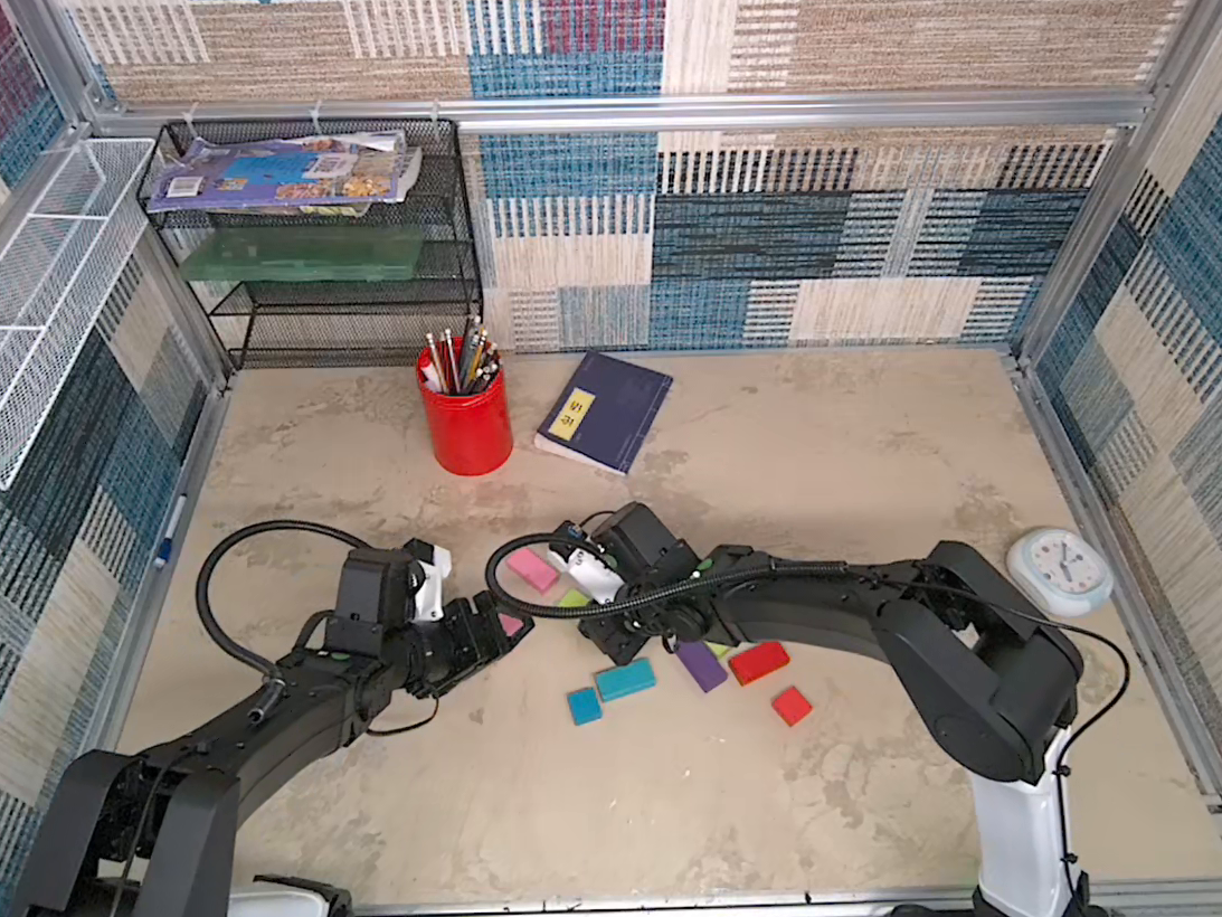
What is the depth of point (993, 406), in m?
1.17
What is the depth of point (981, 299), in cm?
121.5
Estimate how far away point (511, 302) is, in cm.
119.9
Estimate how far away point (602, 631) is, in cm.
85.8
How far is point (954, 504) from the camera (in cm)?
107.2
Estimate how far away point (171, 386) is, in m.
1.16
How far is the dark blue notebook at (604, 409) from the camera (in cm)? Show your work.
Edges: (555, 388), (654, 430)
Real span ~ 15.0 cm
Span in the image = sqrt((654 - 555)**2 + (430 - 388)**2) = 108 px
Focal length ~ 850 px
Depth = focal length * real span / span in the image = 850 * 15.0 / 108 = 118.1 cm
